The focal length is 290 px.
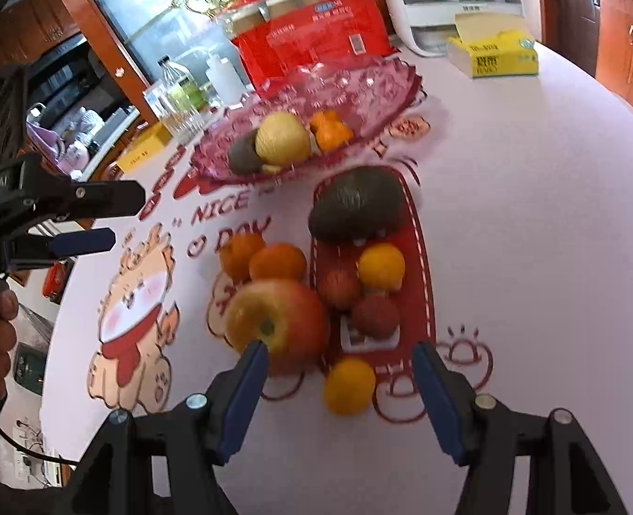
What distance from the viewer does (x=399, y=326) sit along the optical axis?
18.7cm

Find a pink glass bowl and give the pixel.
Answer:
(386, 89)

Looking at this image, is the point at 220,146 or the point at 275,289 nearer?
the point at 275,289

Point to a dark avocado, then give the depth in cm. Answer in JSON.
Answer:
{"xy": [355, 206], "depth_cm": 20.2}

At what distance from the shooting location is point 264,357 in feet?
0.339

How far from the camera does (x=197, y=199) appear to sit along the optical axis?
379 millimetres

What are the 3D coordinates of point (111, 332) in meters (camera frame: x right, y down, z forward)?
(-0.287, 0.098, 0.310)

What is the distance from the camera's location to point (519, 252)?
0.178 metres

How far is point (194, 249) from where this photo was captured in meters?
0.319

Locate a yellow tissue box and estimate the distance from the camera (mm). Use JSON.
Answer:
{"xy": [493, 59], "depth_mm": 287}

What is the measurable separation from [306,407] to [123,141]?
186.5 centimetres

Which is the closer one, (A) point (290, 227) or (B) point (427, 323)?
(B) point (427, 323)

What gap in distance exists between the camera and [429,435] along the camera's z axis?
14.1cm

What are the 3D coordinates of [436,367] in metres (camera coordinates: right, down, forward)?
(0.040, 0.037, 0.085)

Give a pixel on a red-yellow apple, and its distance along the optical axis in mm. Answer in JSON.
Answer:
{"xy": [276, 320], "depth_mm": 164}

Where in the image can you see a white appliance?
(460,1)

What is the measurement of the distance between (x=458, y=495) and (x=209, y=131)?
448mm

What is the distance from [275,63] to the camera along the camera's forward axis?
0.441m

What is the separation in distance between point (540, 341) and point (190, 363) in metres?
0.286

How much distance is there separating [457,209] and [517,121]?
173 millimetres

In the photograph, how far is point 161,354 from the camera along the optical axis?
0.834ft

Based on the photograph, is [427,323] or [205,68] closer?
[427,323]
